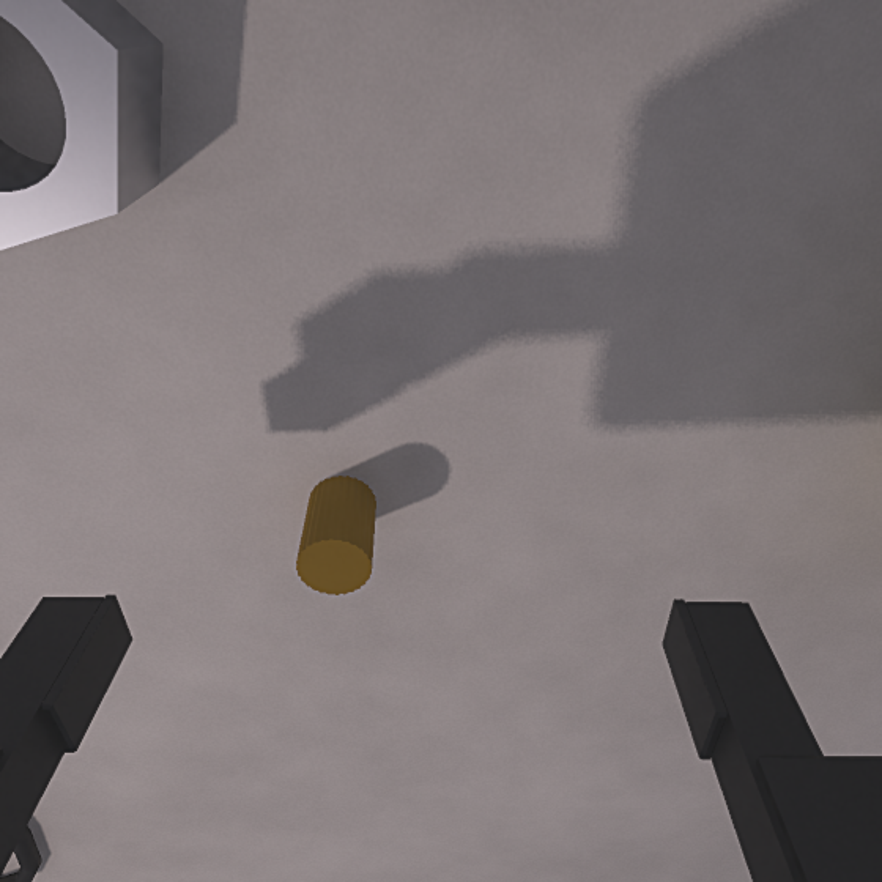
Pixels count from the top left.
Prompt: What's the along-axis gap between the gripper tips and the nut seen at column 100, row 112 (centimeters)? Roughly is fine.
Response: About 2 centimeters, forward only.

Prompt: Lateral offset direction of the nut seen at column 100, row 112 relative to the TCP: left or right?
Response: The answer is left.

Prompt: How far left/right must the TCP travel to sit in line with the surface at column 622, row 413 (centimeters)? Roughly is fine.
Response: From here, 5 centimeters right.

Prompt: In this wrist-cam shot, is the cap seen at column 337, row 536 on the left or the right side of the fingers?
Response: That's left.

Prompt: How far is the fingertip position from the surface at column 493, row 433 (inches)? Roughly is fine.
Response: That's about 2 inches.

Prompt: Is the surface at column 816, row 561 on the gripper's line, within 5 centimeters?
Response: no

